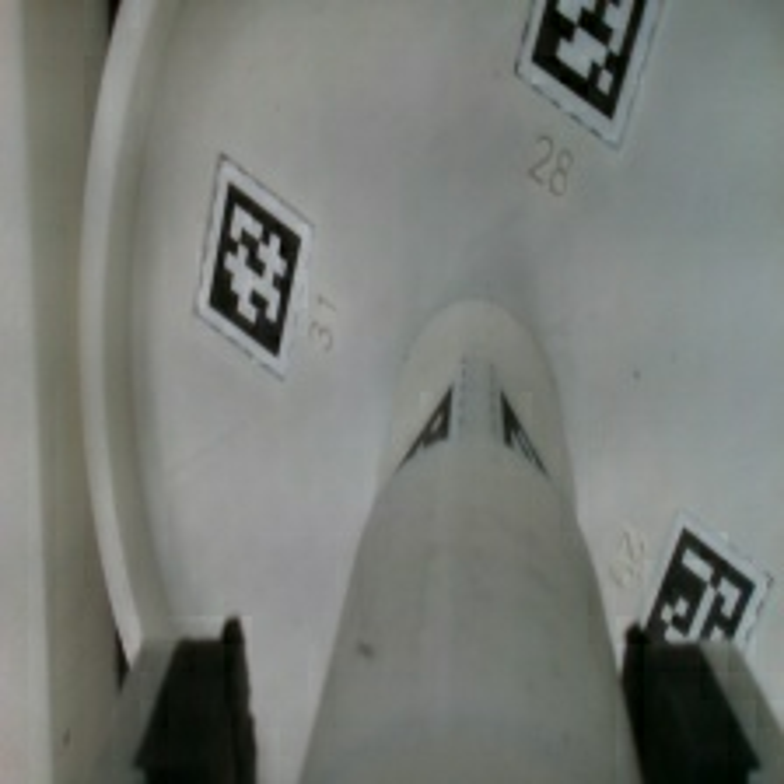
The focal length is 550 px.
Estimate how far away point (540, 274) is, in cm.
13.8
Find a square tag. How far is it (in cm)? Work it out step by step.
Position in the image: (253, 274)
Opposite edges: (203, 260), (307, 275)
Apparent size = sqrt((307 - 203)**2 + (275 - 260)**2) = 105 px
True size ~ 2.9 cm
Distance = focal length * true size / apparent size = 550 * 2.9 / 105 = 15.2 cm
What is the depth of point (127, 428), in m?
0.16
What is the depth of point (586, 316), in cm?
13.8
